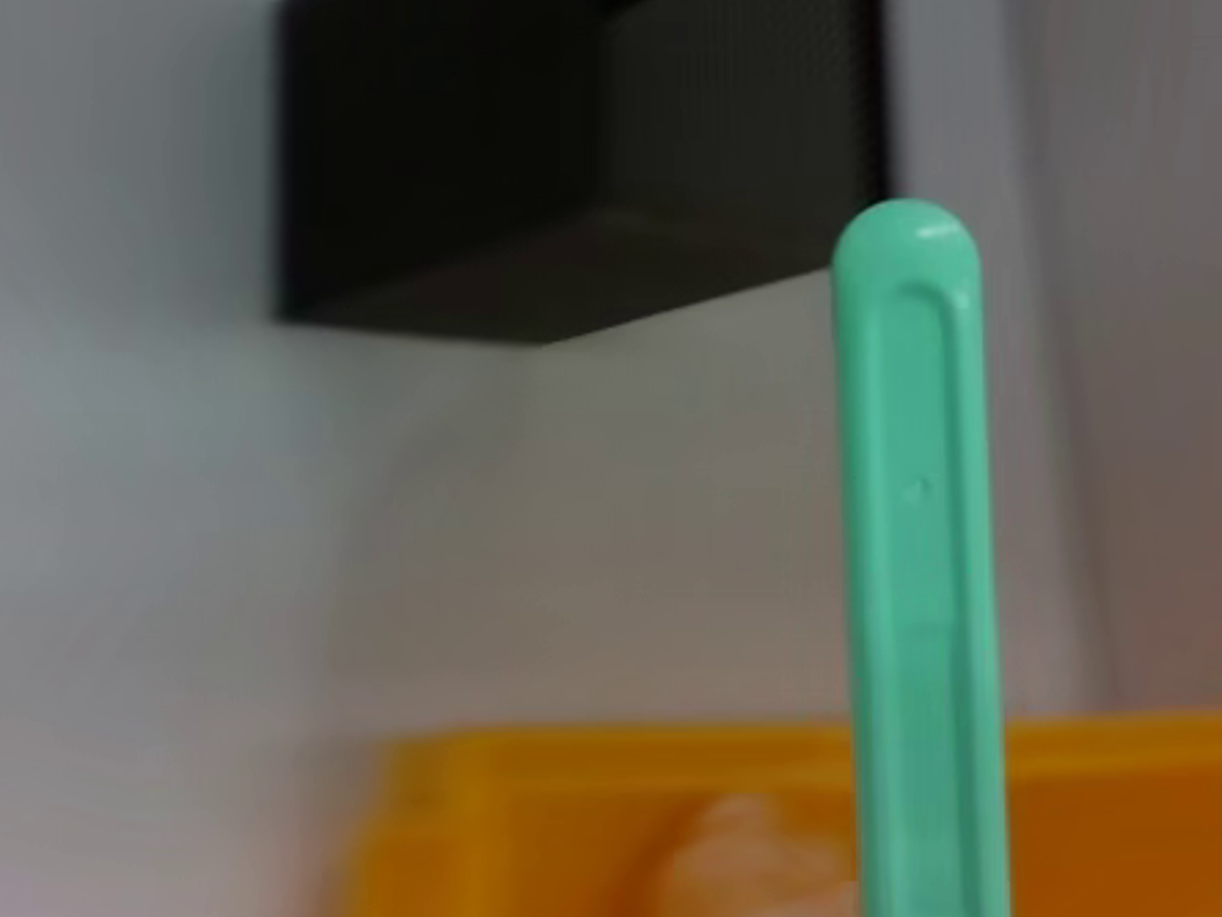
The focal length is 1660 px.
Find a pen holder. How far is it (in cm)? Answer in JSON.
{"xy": [584, 86], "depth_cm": 26.7}
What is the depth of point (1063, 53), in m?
0.50
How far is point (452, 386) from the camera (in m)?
0.36
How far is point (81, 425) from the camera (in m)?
0.32
